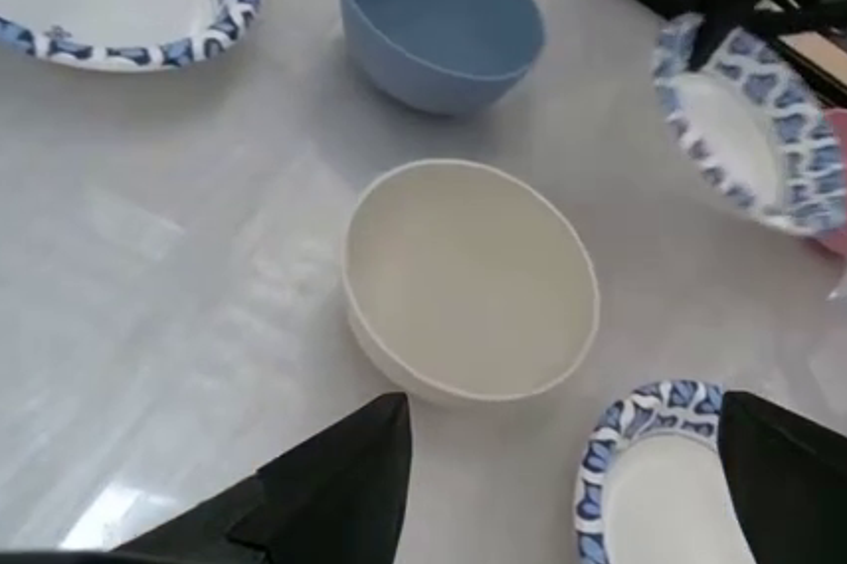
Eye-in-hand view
fingertip plane to the cream bowl at (468, 266) (centimetres) ... 33.2
the cream bowl at (468, 266) sideways correction (centimetres; use signs: + is right) ... -3.8
